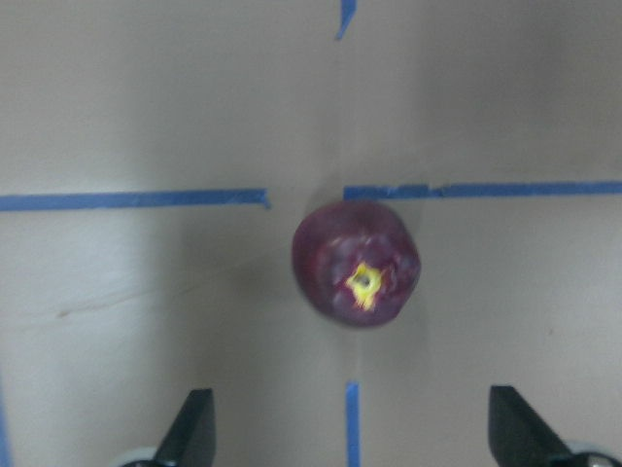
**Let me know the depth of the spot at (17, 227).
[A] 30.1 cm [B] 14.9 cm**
A

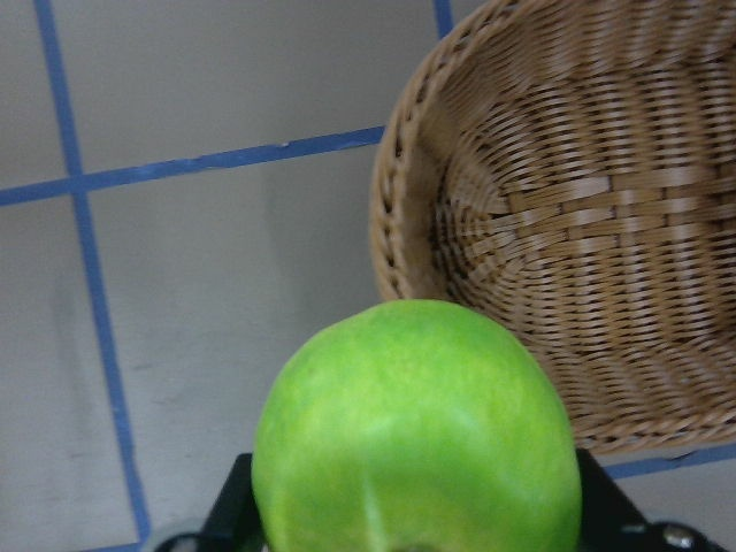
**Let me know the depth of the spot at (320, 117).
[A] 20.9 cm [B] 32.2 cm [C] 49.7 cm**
B

